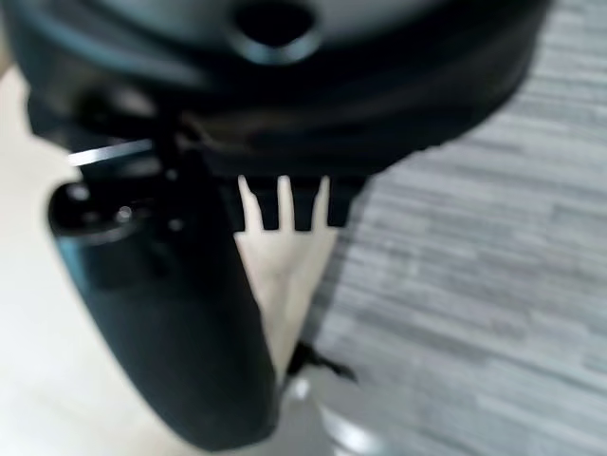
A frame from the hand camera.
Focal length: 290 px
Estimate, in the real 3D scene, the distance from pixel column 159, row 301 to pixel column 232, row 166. Roughly 3.6cm in a straight line.
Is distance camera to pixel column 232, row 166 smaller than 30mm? No
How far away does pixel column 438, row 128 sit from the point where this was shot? About 5.7cm.
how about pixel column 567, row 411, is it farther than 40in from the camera No
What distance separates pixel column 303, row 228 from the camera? It's roughly 12.2cm from the lens.
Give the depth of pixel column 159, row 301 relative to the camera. Looks like 6.0cm.
